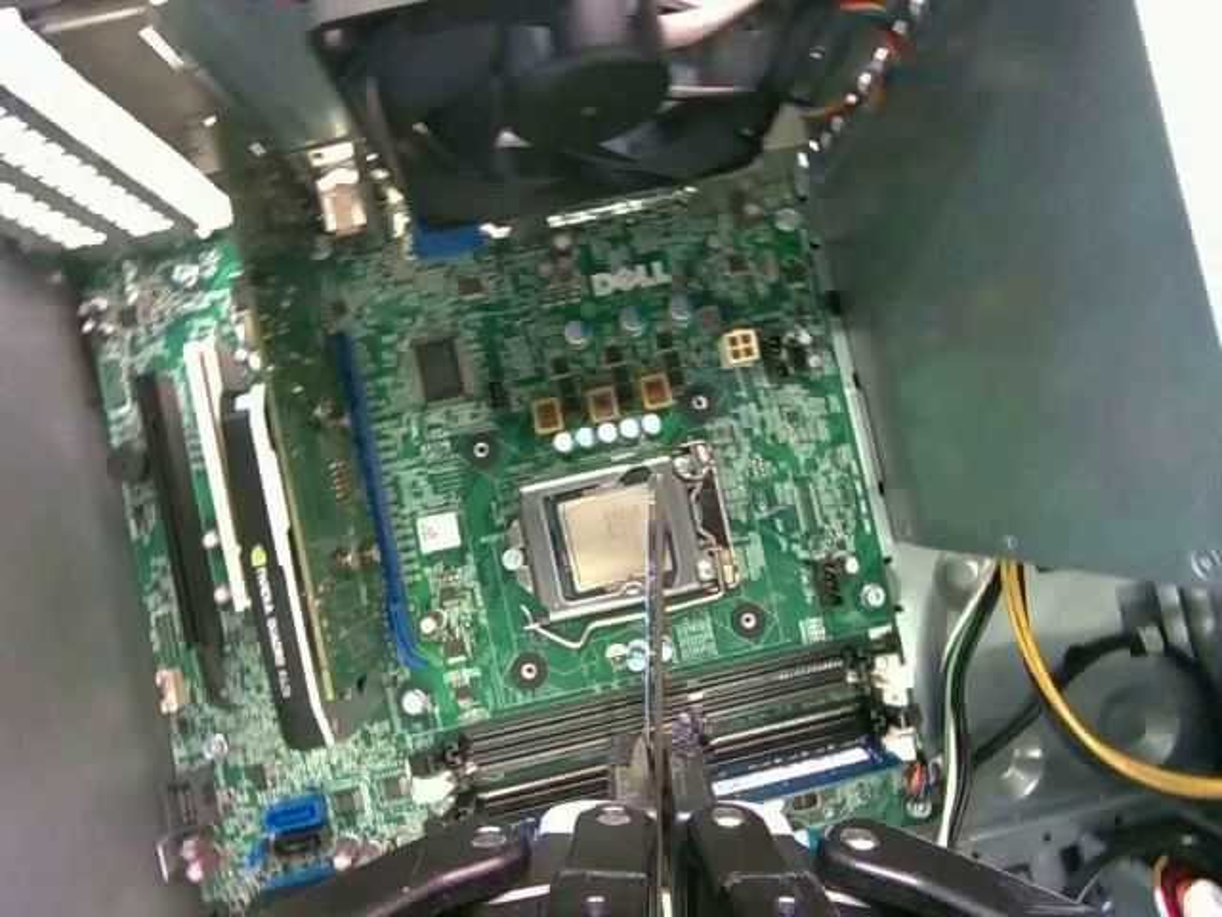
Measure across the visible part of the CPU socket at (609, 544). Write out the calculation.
Actual size ≈ 7.0 cm
Endpoints: (518, 569), (723, 515)
Size in pixels = sqrt((723 - 518)^2 + (569 - 515)^2) = 212 px
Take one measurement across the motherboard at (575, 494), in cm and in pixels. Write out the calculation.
Actual size ≈ 24.4 cm
Endpoints: (133, 556), (856, 455)
Size in pixels = sqrt((856 - 133)^2 + (556 - 455)^2) = 730 px
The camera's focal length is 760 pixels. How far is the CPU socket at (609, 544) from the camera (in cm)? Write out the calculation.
Distance = focal length * actual size / size in pixels = 760 * 7.0 / 212 = 25.1 cm
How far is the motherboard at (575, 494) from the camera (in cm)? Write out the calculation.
Distance = focal length * actual size / size in pixels = 760 * 24.4 / 730 = 25.4 cm
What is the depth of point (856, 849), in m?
0.102
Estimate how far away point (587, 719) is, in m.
0.247
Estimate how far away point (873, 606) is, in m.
0.254
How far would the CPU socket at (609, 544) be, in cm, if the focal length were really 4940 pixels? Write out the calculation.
Distance = focal length * actual size / size in pixels = 4940 * 7.0 / 212 = 163.1 cm
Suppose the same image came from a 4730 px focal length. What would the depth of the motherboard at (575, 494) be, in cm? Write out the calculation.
Distance = focal length * actual size / size in pixels = 4730 * 24.4 / 730 = 158.1 cm
